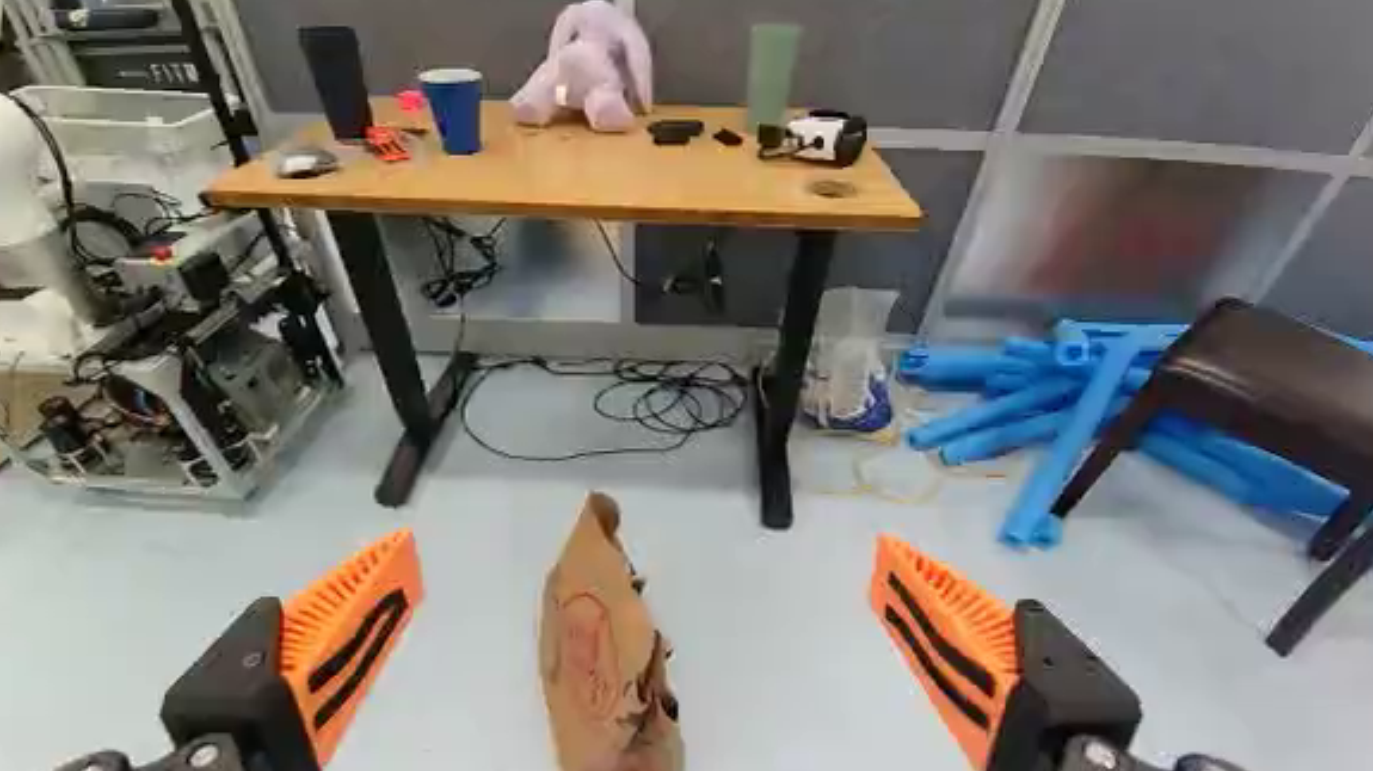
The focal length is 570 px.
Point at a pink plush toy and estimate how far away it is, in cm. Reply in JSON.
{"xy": [588, 68], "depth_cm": 107.1}
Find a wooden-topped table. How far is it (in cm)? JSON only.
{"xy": [576, 192], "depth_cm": 87.1}
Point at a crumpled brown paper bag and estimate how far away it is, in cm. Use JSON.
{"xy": [607, 674], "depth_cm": 80.8}
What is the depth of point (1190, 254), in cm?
142.9
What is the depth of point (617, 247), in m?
1.498
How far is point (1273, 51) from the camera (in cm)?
114.2
